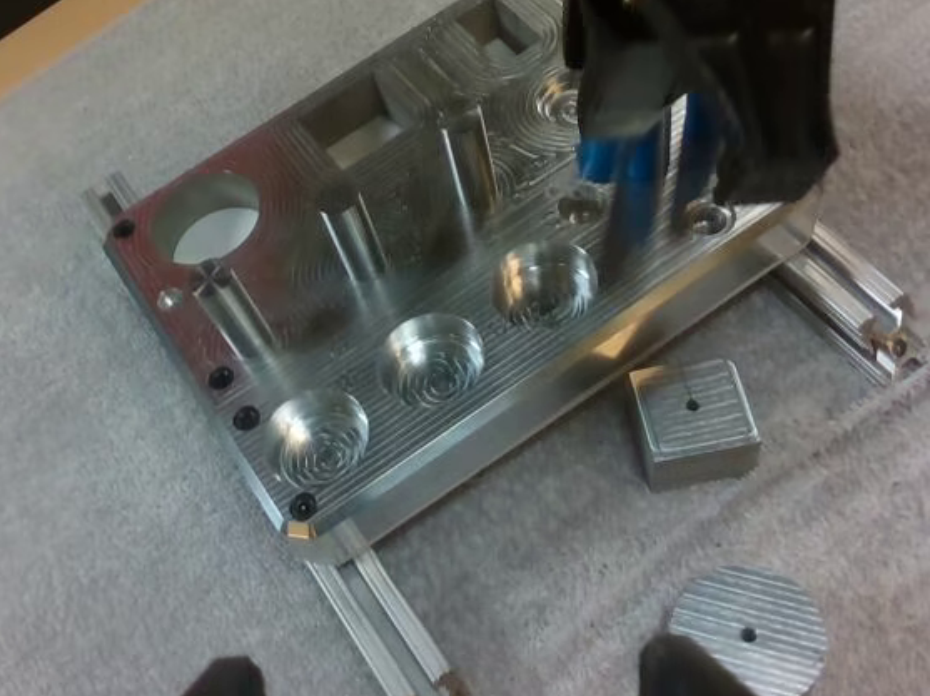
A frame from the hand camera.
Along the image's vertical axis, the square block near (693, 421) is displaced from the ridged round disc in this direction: up.
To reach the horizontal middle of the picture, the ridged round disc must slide left.
